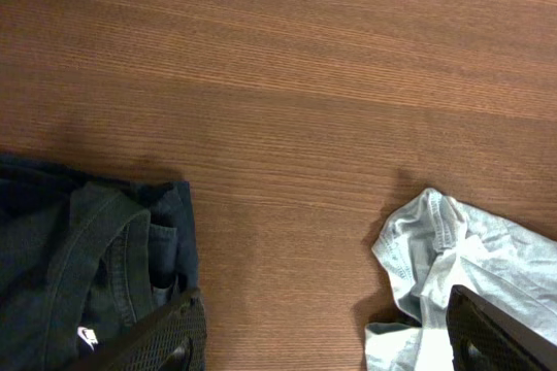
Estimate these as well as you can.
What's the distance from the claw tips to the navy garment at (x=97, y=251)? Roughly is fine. 18 centimeters.
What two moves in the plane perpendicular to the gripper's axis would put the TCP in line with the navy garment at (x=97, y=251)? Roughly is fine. 14 centimeters left, 6 centimeters down.
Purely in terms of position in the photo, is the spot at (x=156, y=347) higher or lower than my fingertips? Lower.
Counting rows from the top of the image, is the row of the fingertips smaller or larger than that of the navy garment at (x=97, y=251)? Larger.
